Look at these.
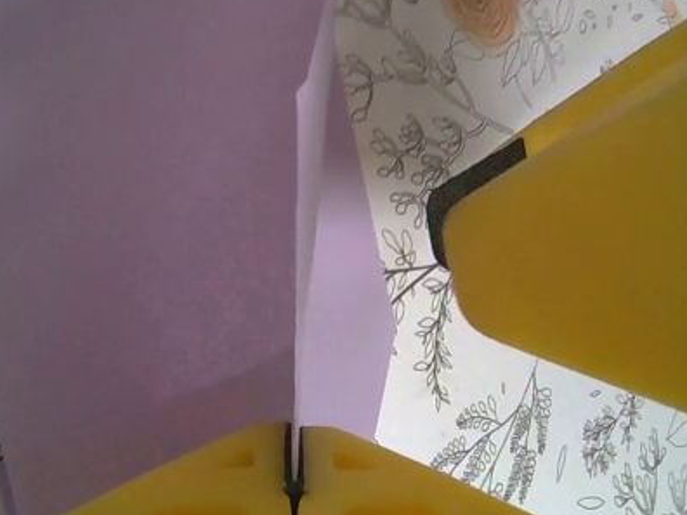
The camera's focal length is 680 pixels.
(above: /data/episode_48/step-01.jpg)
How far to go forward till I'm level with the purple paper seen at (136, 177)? Approx. 5 cm.
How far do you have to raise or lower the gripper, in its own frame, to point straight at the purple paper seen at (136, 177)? Up by 2 cm.
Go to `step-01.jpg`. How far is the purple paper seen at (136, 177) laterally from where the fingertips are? Left by 3 cm.
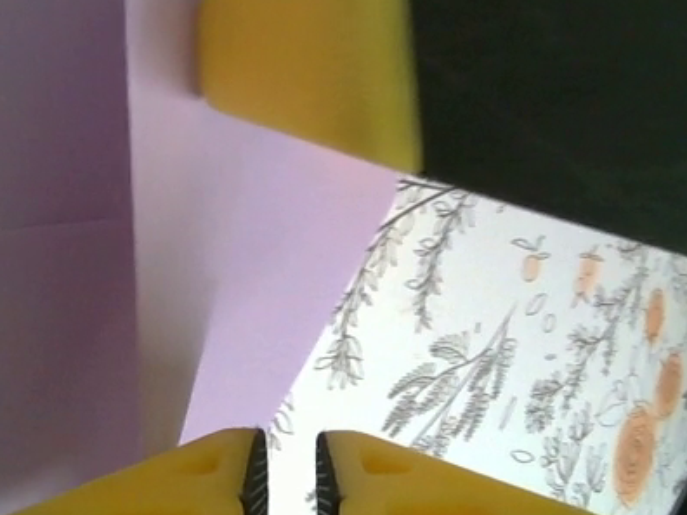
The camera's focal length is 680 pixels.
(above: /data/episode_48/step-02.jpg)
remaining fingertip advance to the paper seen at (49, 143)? Approx. 3 cm.
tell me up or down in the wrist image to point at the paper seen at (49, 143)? Up.
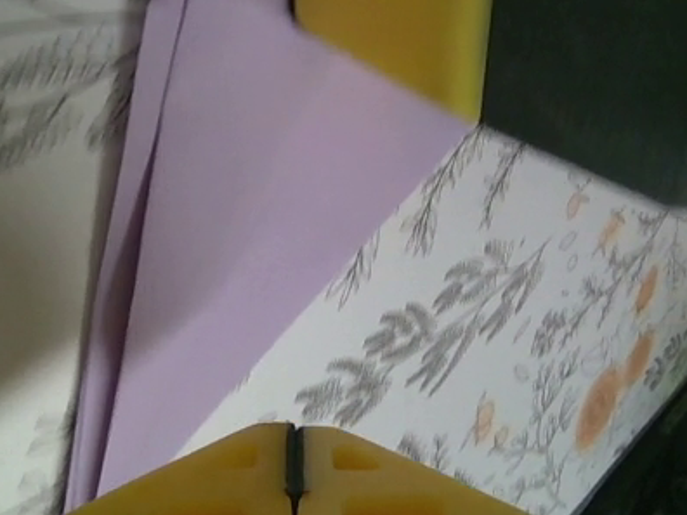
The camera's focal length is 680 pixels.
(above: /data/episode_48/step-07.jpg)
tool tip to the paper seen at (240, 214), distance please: Approx. 5 cm.
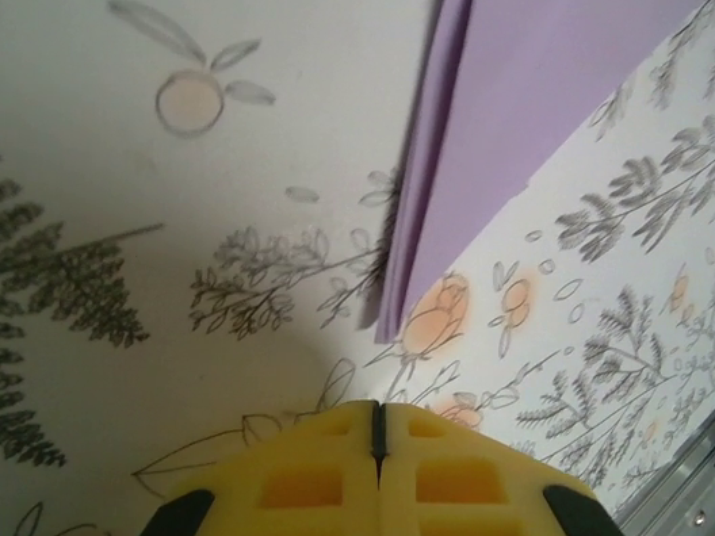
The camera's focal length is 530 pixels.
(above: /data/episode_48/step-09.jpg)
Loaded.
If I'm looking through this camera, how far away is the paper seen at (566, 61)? Approx. 11 cm.
